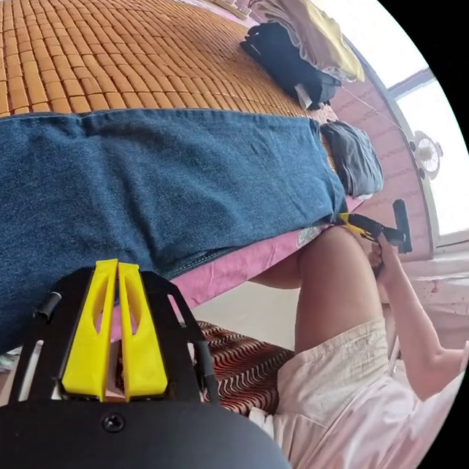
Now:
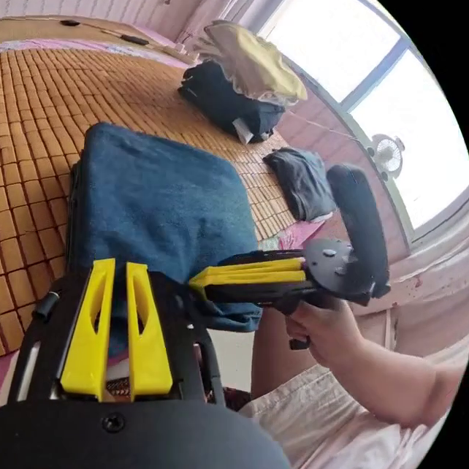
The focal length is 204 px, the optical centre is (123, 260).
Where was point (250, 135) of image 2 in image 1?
[310, 102]
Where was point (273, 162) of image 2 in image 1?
[329, 133]
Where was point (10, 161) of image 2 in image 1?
[94, 91]
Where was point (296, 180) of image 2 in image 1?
[348, 155]
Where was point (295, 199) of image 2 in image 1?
[345, 173]
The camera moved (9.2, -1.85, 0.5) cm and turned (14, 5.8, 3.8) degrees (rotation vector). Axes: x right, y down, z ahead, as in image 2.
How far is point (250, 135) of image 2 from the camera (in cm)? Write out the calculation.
Same point in image 1: (310, 102)
Lens distortion: too large to triangulate
Estimated depth ≈ 48.9 cm
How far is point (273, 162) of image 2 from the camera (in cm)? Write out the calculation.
Same point in image 1: (329, 133)
Lens distortion: too large to triangulate
Estimated depth ≈ 50.2 cm
